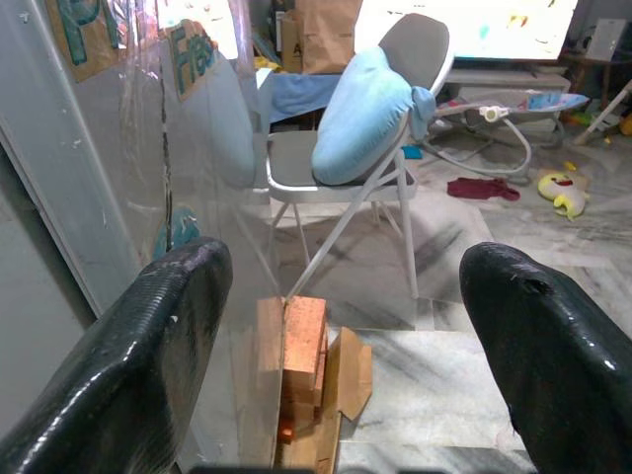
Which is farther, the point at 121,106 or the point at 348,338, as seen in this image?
the point at 348,338

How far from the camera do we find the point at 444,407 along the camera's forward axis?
93.6 cm

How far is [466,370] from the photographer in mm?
1012

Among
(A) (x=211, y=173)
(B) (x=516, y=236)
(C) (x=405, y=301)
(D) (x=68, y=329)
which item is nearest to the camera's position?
(D) (x=68, y=329)

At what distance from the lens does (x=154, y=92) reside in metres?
0.203

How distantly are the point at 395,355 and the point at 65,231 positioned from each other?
967mm

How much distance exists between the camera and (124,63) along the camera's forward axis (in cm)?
20.2

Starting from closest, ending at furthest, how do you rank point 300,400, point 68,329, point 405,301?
1. point 68,329
2. point 300,400
3. point 405,301

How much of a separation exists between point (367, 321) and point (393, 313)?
8.3 cm

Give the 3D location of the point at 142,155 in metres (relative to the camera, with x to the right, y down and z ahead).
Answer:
(-0.083, -0.037, 0.186)

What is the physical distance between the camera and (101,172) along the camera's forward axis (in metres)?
0.188

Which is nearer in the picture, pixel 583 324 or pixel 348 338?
pixel 583 324

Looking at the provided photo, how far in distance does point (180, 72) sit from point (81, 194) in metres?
0.143

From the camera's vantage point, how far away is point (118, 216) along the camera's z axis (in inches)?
7.56

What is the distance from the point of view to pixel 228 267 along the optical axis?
104 millimetres

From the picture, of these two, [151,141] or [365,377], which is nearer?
[151,141]

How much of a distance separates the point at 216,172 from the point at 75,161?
20.5 centimetres

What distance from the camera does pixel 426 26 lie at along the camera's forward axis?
934 mm

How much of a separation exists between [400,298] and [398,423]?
39.1cm

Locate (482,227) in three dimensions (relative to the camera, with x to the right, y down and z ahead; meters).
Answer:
(0.613, -0.031, 1.517)

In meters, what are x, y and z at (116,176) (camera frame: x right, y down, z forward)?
(-0.102, -0.030, 0.199)

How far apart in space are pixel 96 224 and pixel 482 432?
948mm

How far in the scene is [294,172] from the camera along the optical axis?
99.9 centimetres
